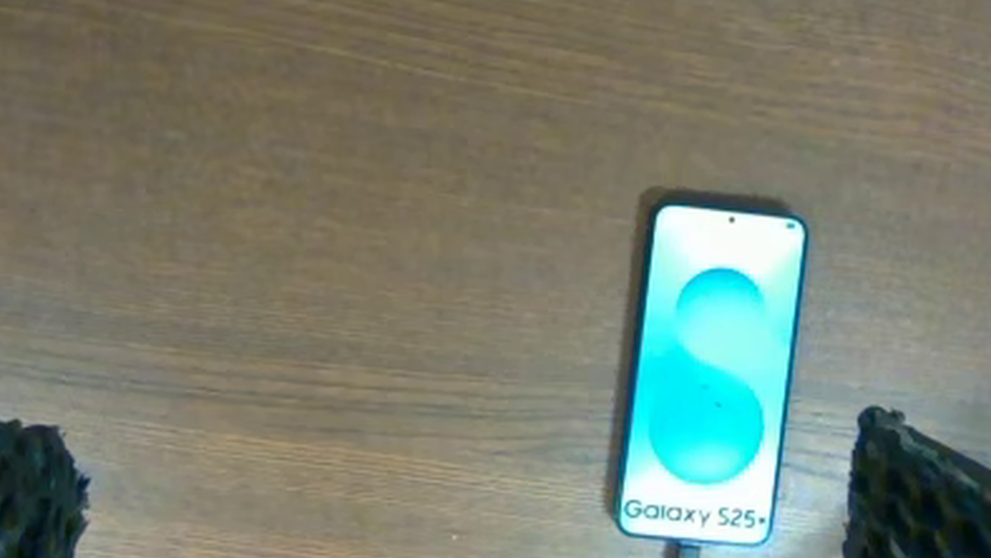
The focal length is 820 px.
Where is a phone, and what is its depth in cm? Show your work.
Location: (728, 250)
Edge pixels: (689, 542), (730, 202)
Size in pixels = √((730 - 689)² + (542 - 202)²) = 342 px
Physical size ≈ 16.1 cm
Depth = focal length × physical size / size in pixels = 820 × 16.1 / 342 = 38.6 cm
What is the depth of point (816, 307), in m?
0.395
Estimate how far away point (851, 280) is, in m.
0.396
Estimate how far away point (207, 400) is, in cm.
37.4
